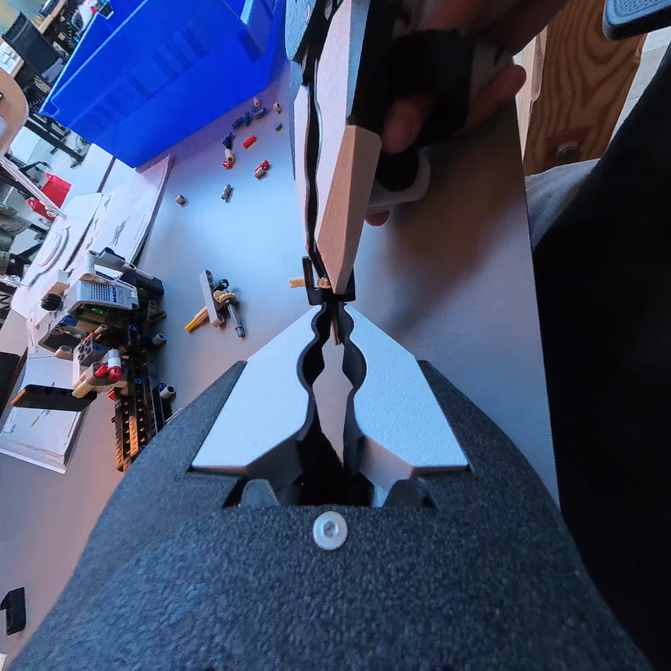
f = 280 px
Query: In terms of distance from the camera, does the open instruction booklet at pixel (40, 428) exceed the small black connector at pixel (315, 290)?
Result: Yes
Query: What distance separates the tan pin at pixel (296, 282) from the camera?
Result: 0.139 metres
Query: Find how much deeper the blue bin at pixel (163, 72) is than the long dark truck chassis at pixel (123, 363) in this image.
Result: 0.080 metres
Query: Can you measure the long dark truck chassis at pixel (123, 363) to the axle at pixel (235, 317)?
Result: 0.099 metres
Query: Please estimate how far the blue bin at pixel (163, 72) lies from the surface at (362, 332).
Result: 0.390 metres
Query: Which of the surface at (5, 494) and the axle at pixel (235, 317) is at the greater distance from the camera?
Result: The surface at (5, 494)
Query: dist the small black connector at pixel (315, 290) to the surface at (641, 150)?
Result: 0.151 metres
